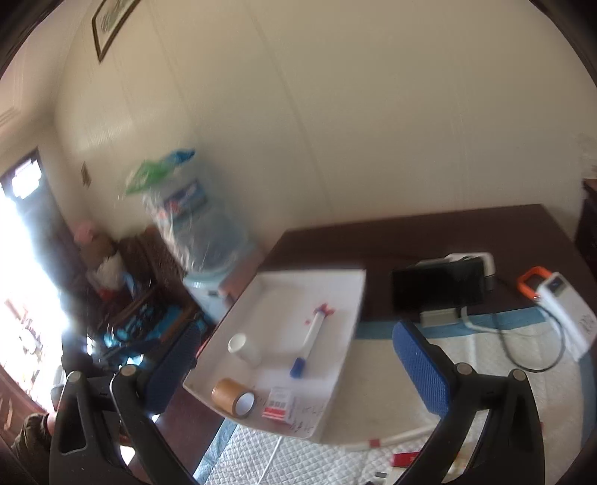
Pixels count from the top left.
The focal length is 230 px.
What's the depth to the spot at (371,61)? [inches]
Looks like 15.4 in.

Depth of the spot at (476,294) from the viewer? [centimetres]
26.5 cm, roughly.

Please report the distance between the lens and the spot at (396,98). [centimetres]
That's 42.8 cm.

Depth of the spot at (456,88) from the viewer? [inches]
Approximately 13.4 in.

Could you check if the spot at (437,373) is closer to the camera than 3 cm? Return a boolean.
false

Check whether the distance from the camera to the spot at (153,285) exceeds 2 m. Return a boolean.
false

